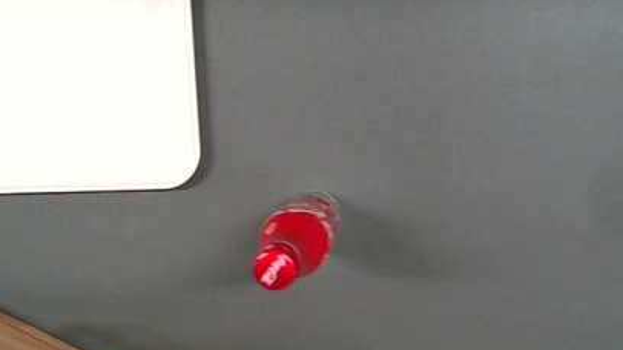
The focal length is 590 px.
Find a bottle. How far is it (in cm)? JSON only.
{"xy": [299, 231], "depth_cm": 41.4}
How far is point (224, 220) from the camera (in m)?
0.55
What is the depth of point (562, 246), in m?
0.54
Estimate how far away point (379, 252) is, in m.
0.55
